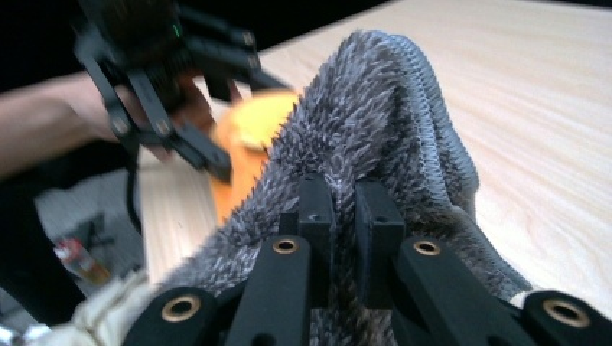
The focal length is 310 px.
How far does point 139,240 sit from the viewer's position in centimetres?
123.7

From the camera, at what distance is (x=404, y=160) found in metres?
0.094

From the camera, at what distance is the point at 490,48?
15.22 inches

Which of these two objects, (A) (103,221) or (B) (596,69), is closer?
(B) (596,69)

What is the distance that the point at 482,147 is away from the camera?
261 mm

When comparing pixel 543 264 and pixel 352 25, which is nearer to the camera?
pixel 543 264

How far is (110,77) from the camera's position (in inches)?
7.42

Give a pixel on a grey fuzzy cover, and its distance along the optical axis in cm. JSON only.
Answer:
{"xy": [376, 136], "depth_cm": 9.0}

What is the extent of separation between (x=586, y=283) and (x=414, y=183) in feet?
0.499

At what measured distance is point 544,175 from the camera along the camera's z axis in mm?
227

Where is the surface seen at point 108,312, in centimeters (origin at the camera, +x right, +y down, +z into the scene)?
(-18.6, 13.2, 29.4)

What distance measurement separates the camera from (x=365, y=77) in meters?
0.090

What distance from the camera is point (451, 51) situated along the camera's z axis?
0.402 meters

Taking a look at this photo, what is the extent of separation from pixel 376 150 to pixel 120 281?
0.330 metres

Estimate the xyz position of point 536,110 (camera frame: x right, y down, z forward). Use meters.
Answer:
(0.209, -0.057, 0.282)

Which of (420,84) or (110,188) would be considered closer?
(420,84)

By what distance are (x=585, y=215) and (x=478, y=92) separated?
6.51 inches

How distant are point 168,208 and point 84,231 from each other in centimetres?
132.6
